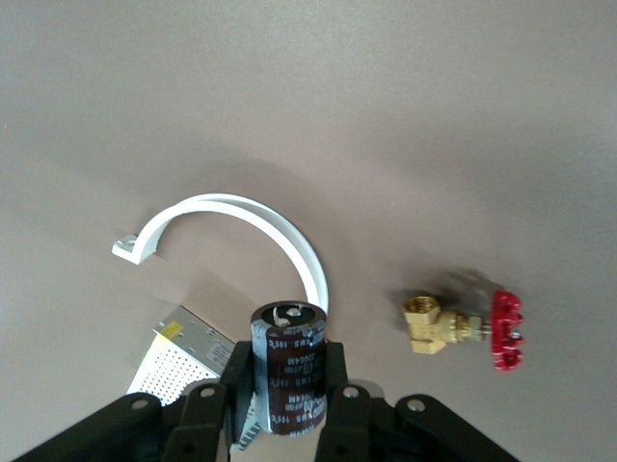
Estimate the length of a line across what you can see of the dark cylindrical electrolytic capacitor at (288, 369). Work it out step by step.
Physical span ≈ 5.2 cm
Endpoints: (288, 301), (288, 435)
Span in the image = 435 - 301 = 134 px
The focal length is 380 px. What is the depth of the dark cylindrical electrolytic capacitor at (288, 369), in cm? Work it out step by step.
Distance from the camera = focal length × physical span / span in the image = 380 × 5.2 / 134 = 14.7 cm
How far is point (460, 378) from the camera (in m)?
0.290
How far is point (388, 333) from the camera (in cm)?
29.2
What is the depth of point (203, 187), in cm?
28.8
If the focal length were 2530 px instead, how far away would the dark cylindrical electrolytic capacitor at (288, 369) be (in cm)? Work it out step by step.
Distance from the camera = focal length × physical span / span in the image = 2530 × 5.2 / 134 = 98.2 cm
